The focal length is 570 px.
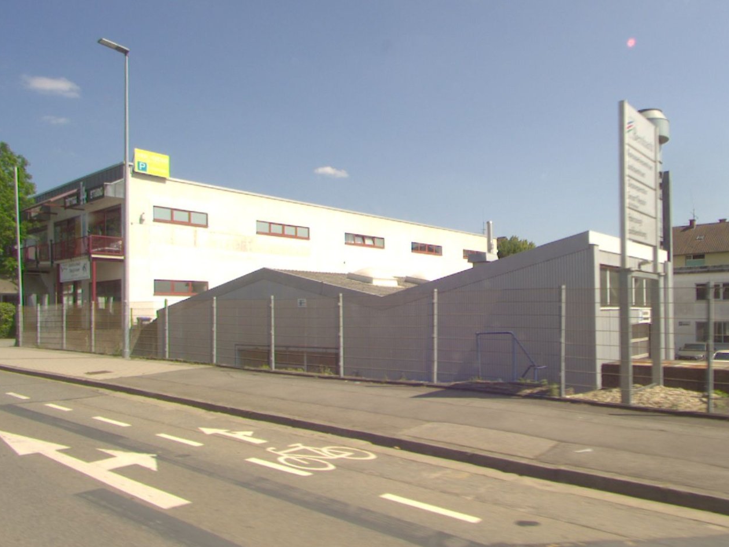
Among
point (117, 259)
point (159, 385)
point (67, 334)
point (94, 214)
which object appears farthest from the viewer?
point (94, 214)

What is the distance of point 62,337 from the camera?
2270 centimetres

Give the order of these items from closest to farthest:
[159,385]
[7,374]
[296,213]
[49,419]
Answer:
[49,419] < [159,385] < [7,374] < [296,213]

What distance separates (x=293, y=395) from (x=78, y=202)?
96.5 feet

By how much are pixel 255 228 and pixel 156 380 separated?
26269 mm

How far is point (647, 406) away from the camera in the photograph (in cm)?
792

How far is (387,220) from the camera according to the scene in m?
47.2

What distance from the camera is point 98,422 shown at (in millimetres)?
8540

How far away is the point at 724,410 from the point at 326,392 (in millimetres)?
6452

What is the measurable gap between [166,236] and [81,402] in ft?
80.9

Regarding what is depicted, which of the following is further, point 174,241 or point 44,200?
point 44,200

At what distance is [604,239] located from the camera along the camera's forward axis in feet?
45.2

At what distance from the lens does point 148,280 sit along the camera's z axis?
33.3 m

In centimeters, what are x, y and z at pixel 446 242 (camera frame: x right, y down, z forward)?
(780, -280, 5286)

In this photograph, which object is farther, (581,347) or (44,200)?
(44,200)

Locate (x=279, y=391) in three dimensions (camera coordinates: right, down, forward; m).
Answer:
(-1.53, 2.06, 10.54)

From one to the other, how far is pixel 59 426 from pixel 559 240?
10.8 metres

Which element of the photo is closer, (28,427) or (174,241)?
(28,427)

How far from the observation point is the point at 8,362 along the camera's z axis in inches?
695

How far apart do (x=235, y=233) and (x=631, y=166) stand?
31.2 meters

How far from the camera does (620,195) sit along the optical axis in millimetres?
8367

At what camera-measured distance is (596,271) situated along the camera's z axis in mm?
13010

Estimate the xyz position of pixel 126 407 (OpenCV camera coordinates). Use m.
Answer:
(-3.90, 2.16, 9.95)
